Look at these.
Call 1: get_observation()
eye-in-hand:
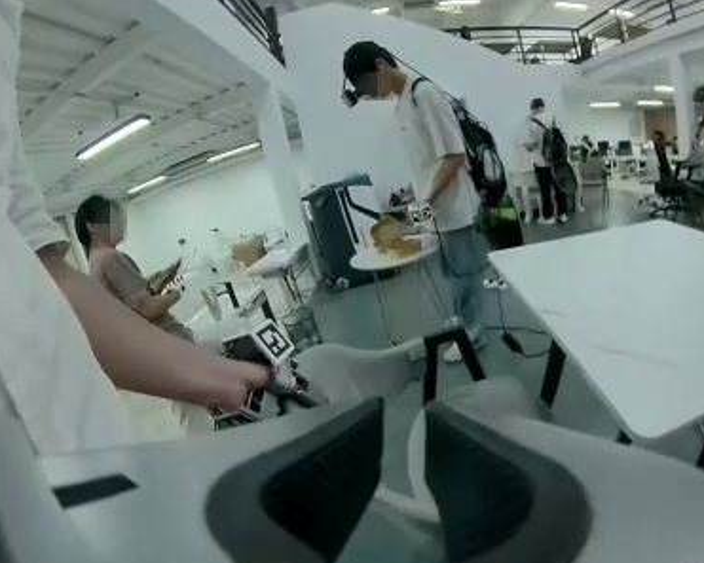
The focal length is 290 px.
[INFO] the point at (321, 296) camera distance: 3.02 meters
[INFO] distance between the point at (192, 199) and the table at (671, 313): 6.67 meters
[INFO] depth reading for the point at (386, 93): 1.09 meters
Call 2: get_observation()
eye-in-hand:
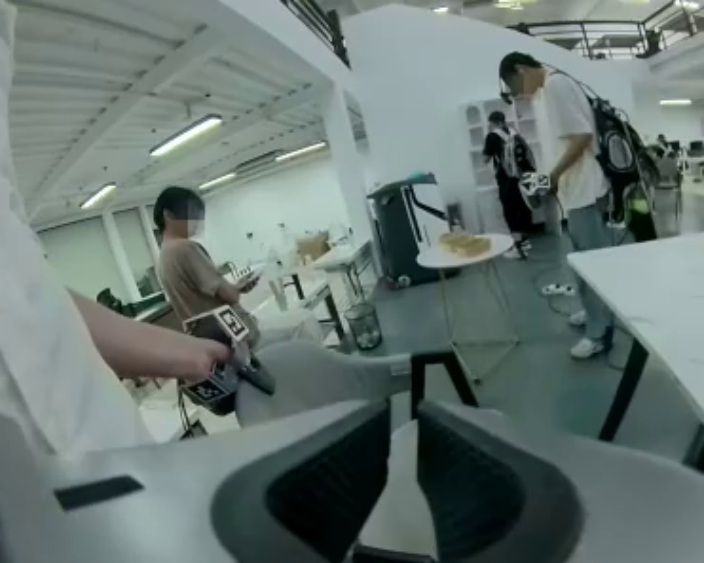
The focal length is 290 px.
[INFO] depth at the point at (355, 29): 3.24 meters
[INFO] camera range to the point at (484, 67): 2.90 meters
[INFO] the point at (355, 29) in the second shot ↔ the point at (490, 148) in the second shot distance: 2.71 meters
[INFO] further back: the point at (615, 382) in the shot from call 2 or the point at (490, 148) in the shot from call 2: The point at (490, 148) in the shot from call 2
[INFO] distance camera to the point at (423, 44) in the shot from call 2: 3.03 meters
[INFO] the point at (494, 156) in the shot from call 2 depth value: 2.65 meters
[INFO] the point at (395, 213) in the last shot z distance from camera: 2.71 meters
